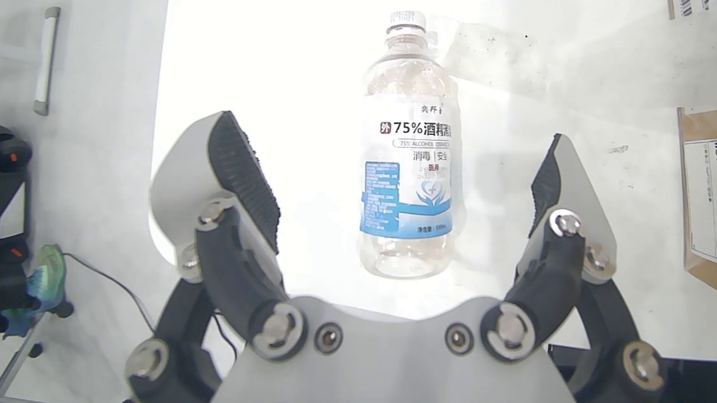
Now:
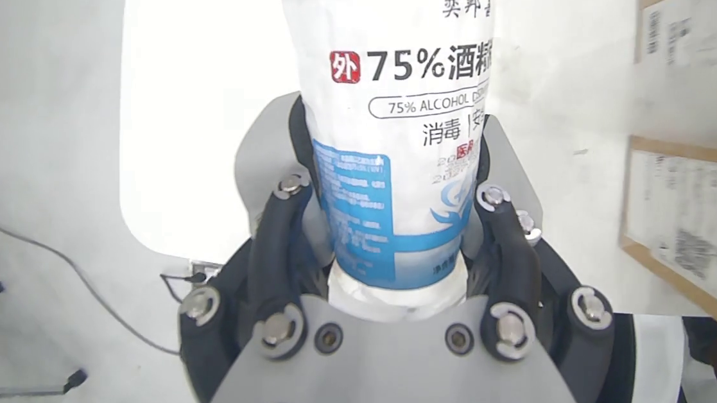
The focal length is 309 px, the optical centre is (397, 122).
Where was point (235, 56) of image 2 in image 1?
[250, 71]
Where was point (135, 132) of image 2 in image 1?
[165, 148]
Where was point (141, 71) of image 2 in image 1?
[173, 92]
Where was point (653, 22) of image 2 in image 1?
out of view
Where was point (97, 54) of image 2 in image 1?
hidden
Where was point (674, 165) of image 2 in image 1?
out of view
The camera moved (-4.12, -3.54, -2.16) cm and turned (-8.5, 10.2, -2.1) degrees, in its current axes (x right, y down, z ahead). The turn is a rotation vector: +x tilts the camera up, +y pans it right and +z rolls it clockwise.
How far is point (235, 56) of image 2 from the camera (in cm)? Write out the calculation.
In image 1: (250, 71)
Lens distortion: small
Corrected for the turn = (250, 71) rotated by (8.5, -10.2, 2.1) degrees = (171, 6)
Shift in x = 171 − 235 = -64 px
Pixels from centre = 171 − 397 = -226 px
Depth = (focal length × move right − pixels from centre × move ahead) / shift = (309 × (-4.12) − (-226) × (-2.16)) / (-64) = (-1273.08 − 488.16) / (-64) = -1761.24 / (-64) = 27.5 cm
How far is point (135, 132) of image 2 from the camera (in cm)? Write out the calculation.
In image 1: (165, 148)
Lens distortion: too large to triangulate
Depth by eye ≈ 28.7 cm
